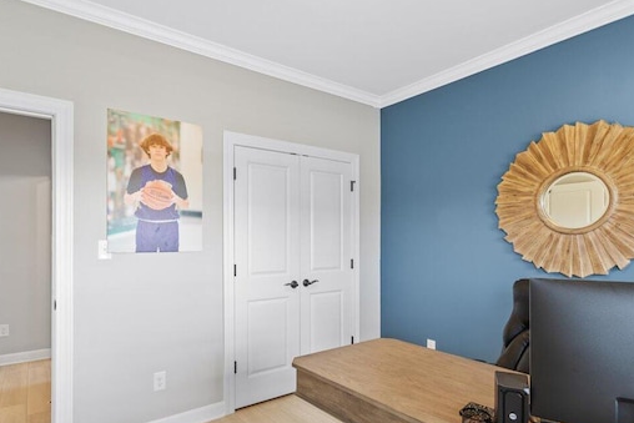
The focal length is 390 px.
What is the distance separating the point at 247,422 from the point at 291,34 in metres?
2.70

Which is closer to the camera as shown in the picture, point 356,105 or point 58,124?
point 58,124

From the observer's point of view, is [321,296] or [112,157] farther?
[321,296]

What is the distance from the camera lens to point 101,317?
2330 mm

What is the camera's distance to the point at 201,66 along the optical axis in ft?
9.26

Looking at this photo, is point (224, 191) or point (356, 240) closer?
point (224, 191)

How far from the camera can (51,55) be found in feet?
7.34

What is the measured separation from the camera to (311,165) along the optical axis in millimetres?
3412

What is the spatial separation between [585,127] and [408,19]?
1.30 m

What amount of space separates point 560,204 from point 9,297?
4.96 metres

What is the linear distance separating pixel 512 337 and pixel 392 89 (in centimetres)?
244

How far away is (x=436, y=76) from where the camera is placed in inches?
133

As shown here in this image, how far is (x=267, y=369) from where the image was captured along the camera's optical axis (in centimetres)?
306

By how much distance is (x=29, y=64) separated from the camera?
2170 mm

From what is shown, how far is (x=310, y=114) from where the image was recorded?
11.3 ft

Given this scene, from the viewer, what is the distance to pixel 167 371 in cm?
257

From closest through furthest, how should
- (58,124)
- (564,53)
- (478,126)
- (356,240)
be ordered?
1. (58,124)
2. (564,53)
3. (478,126)
4. (356,240)

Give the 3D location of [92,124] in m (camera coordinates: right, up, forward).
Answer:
(-1.35, 0.52, 2.36)

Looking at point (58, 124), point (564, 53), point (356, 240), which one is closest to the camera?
point (58, 124)

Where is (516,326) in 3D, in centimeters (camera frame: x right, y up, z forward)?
(106, -61, 210)

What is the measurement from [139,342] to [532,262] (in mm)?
2669

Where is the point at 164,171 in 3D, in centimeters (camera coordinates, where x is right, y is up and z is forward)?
(-101, 26, 259)

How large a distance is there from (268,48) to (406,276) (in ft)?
7.41
